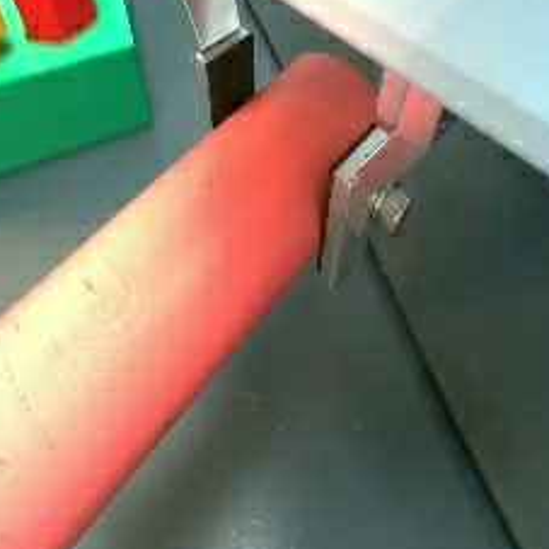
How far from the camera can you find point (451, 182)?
0.644 feet

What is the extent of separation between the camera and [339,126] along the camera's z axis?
13.9 cm

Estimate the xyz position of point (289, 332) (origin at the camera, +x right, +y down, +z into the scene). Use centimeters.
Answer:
(0.8, 2.4, 21.0)

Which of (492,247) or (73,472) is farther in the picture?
(492,247)

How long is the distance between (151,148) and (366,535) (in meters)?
0.229

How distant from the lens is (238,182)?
4.82 inches

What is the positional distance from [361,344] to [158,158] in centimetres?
17.1

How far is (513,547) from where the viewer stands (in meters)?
0.166

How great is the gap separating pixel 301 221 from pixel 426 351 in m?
0.104

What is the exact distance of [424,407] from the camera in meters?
0.193

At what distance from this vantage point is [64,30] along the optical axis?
23.9 centimetres

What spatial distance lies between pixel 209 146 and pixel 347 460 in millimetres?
126

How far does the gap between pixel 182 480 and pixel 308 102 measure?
13.9 centimetres

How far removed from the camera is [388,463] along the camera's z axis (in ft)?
0.594

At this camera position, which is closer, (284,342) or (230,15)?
(230,15)

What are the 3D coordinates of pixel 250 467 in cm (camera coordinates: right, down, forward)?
(-1.2, 7.0, 18.0)

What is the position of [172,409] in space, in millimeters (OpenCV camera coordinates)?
(-30, 30, 111)

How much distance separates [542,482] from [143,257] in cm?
16.9

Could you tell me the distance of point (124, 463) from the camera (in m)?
0.104

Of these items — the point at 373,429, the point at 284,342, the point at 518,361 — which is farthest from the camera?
the point at 284,342

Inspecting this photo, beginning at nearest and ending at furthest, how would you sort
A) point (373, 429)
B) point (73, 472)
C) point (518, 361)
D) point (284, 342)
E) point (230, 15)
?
1. point (73, 472)
2. point (230, 15)
3. point (518, 361)
4. point (373, 429)
5. point (284, 342)

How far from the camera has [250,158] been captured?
0.416 ft

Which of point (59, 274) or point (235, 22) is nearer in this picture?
point (59, 274)
